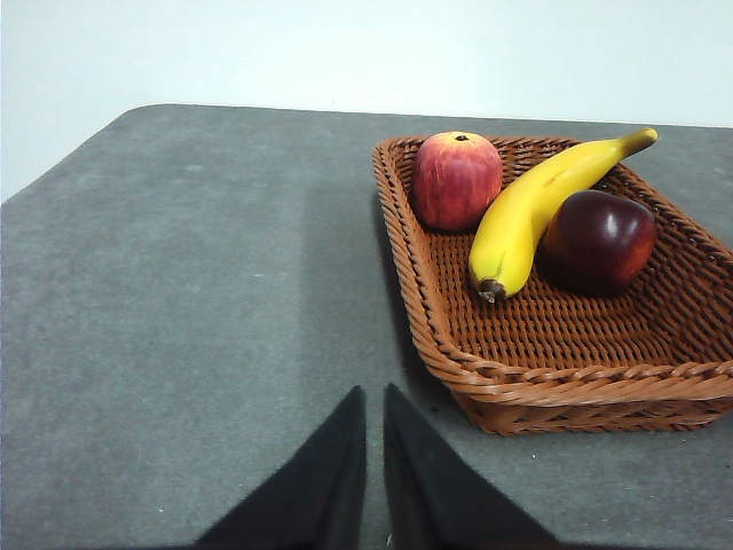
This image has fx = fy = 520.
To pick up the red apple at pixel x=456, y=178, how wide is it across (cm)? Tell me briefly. roughly 6.6 cm
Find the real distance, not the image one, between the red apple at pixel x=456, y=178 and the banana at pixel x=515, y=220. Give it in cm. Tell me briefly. ~5.5 cm
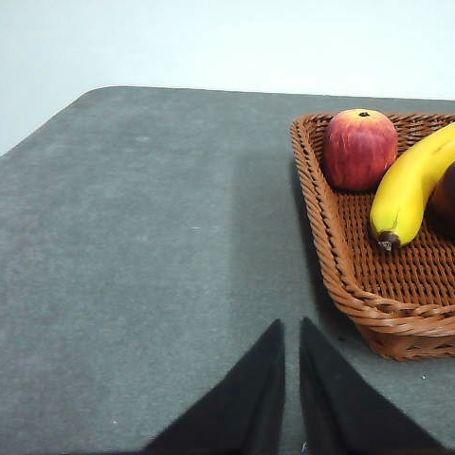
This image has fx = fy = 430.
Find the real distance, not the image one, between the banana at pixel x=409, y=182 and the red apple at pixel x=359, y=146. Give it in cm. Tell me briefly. ~5.6 cm
